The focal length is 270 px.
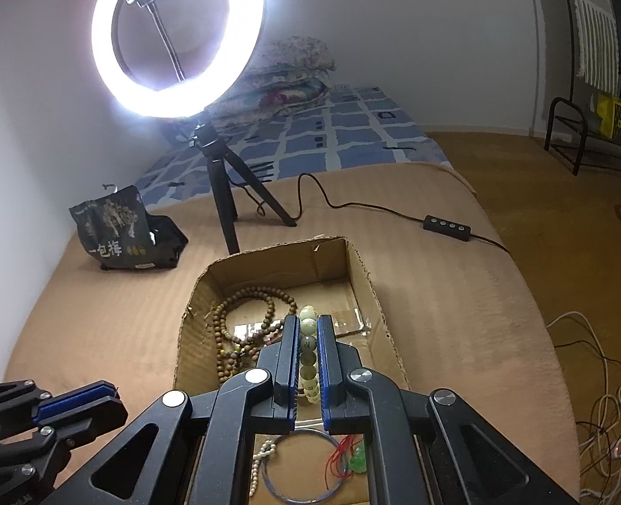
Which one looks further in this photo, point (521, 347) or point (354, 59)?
point (354, 59)

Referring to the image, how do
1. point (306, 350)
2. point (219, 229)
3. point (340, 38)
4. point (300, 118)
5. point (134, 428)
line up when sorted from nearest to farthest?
point (134, 428)
point (306, 350)
point (219, 229)
point (300, 118)
point (340, 38)

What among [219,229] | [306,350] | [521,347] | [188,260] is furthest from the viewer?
[219,229]

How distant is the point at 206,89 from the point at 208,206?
304 millimetres

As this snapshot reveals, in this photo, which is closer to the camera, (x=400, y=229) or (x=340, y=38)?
(x=400, y=229)

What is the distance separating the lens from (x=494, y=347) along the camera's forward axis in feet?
0.701

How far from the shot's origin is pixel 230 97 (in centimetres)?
92.4

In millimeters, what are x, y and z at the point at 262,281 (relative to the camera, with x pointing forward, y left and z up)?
(307, 55, -33)

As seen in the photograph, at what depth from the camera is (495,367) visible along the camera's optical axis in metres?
0.199

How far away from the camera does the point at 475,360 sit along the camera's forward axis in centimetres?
21.0

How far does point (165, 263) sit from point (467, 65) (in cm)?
174.8

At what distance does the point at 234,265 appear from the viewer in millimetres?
290

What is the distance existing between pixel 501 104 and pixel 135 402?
2.066 m

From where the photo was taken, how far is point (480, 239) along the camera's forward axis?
1.056 feet

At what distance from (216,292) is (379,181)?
33.8 cm

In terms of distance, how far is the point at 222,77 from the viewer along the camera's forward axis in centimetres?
23.1

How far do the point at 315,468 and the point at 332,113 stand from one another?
1.008m

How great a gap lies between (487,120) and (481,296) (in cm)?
167.8

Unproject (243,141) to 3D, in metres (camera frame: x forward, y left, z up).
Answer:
(0.831, 0.224, 0.371)

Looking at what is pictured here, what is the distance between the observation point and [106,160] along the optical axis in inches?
27.58

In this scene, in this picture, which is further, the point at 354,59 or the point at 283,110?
the point at 354,59

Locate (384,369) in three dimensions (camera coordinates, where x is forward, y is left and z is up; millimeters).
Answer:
(199, -61, -95)

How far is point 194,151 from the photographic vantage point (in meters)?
0.887
